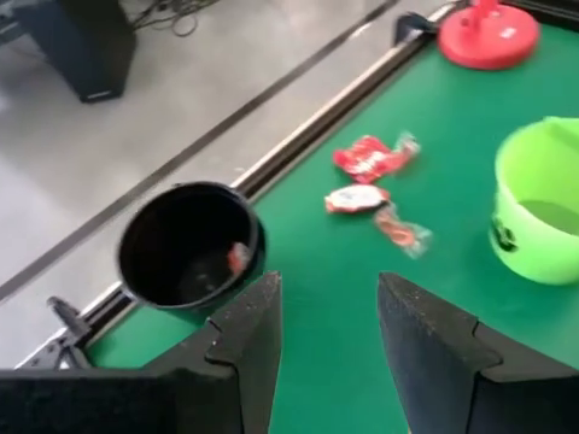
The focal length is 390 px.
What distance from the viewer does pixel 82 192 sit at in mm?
1855

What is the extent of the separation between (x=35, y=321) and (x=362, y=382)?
153.7 cm

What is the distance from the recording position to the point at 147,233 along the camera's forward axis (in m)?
0.434

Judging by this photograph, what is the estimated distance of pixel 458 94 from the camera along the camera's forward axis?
59.1cm

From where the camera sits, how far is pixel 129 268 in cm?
40.0

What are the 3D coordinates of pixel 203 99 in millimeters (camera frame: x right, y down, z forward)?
(-457, -624, 2082)

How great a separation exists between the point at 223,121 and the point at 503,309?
1.744m

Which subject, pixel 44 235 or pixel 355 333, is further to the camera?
pixel 44 235

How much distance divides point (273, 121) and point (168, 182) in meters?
0.570

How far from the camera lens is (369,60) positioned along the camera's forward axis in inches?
78.54

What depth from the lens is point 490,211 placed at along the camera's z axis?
18.53 inches

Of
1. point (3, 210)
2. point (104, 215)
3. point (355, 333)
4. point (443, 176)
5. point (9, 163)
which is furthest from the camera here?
point (9, 163)

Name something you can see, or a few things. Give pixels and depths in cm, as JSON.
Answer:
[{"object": "black cup", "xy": [192, 245], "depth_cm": 49.3}]

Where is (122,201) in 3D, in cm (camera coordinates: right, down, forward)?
(-75.2, -6.8, 176.7)

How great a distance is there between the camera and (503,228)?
0.390 meters

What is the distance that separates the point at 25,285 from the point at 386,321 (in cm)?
188.6

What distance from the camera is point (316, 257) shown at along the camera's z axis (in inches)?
18.91

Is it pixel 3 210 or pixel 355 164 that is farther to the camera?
pixel 3 210
